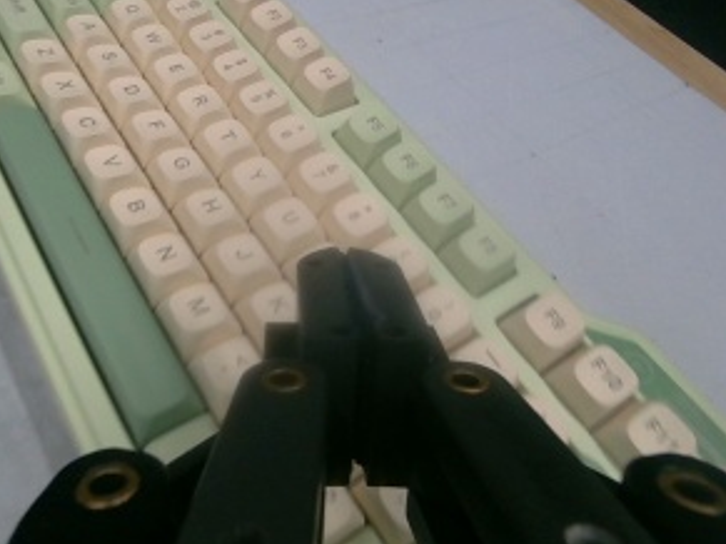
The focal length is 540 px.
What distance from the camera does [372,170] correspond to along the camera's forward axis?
0.18 meters

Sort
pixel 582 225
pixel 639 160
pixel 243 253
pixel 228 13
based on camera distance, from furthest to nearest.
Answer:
1. pixel 639 160
2. pixel 582 225
3. pixel 228 13
4. pixel 243 253

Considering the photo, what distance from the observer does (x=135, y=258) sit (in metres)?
0.14

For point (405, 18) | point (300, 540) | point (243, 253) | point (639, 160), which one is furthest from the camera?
point (405, 18)

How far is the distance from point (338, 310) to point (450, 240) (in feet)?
0.29

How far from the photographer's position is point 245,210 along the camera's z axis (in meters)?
0.16

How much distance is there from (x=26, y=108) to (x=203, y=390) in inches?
4.33

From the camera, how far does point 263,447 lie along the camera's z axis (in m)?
0.06

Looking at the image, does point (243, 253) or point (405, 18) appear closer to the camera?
point (243, 253)

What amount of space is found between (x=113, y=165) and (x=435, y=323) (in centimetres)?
10.5

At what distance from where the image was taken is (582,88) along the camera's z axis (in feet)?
1.04

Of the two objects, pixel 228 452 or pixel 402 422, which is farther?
pixel 402 422

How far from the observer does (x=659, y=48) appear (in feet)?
1.35

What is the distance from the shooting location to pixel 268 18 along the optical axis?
0.21 metres

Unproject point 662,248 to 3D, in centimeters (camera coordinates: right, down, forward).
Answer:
(13.0, -1.0, 25.5)

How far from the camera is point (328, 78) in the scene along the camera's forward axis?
0.639 feet

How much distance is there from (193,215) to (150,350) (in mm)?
43

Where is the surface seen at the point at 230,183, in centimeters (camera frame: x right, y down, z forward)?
(-4.1, -2.8, 16.6)

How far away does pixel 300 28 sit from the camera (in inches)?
8.10

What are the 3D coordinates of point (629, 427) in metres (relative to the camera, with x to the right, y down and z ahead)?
(0.067, 0.040, 0.146)

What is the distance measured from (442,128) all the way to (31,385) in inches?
7.97

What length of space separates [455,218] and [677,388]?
8.0 cm

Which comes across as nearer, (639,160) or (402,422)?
(402,422)
